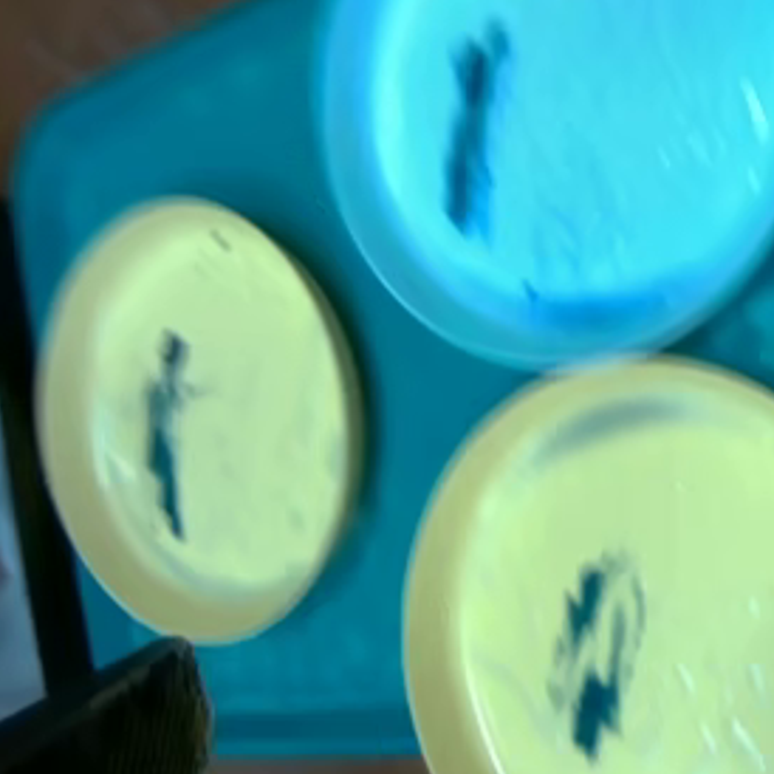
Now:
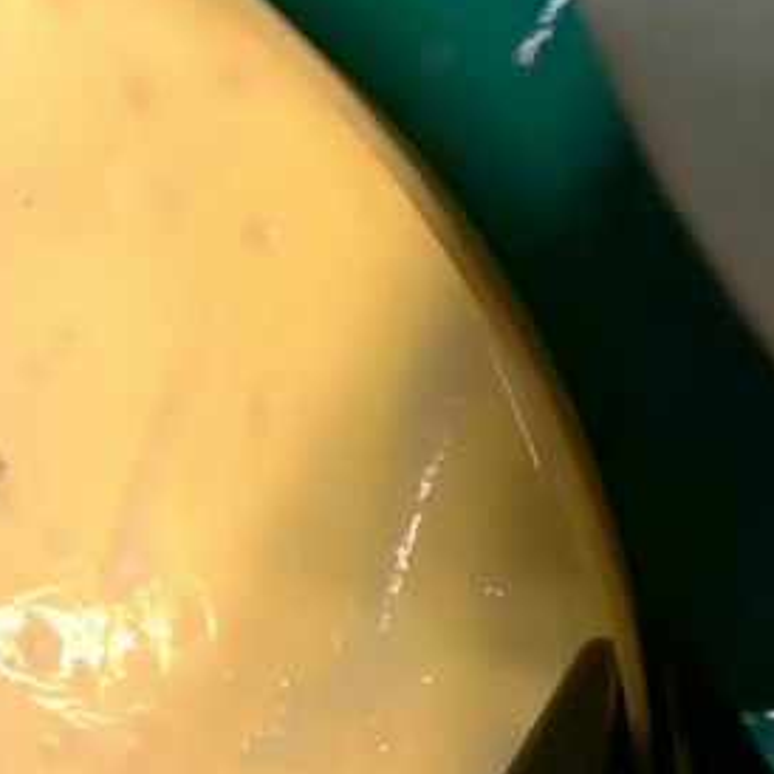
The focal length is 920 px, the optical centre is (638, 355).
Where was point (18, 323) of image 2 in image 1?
[246, 326]
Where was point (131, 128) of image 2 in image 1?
[278, 268]
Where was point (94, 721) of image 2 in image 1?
[256, 451]
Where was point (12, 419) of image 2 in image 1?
[242, 356]
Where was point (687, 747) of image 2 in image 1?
on the gripper
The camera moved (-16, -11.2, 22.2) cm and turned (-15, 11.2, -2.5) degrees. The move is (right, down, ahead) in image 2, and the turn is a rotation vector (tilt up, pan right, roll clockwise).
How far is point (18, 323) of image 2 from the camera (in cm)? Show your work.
In image 1: (246, 326)
Lens distortion: small
Without the rotation = (246, 326) rotated by (15, -11.2, 2.5) degrees = (-10, 33)
Disparity in y = 33 - 323 = -290 px
Pixels from centre = 33 - 355 = -322 px
Depth = (focal length · move down - pixels from centre · move ahead) / disparity = (920 · (-11.2) - (-322) · 22.2) / (-290) = (-10304 - (-7148.4)) / (-290) = -3155.6 / (-290) = 10.9 cm
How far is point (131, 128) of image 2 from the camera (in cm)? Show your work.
In image 1: (278, 268)
Lens distortion: small
Without the rotation = (278, 268) rotated by (15, -11.2, 2.5) degrees = (25, -36)
Disparity in y = -36 - 128 = -164 px
Pixels from centre = -36 - 355 = -391 px
Depth = (focal length · move down - pixels from centre · move ahead) / disparity = (920 · (-11.2) - (-391) · 22.2) / (-164) = (-10304 - (-8680.2)) / (-164) = -1623.8 / (-164) = 9.9 cm
